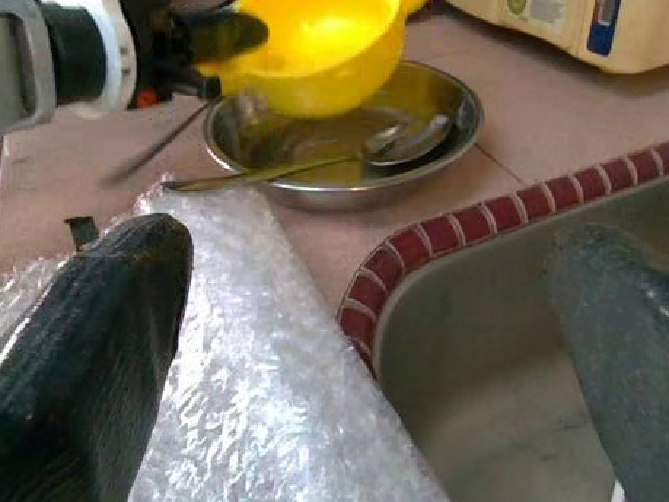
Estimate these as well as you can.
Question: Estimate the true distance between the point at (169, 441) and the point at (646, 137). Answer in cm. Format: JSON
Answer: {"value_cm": 31.3}

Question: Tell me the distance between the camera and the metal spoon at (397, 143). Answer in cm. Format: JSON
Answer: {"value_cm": 33.7}

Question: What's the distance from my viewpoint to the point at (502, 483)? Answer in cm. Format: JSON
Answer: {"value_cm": 35.9}

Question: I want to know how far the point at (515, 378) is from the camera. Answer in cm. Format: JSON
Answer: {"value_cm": 37.9}

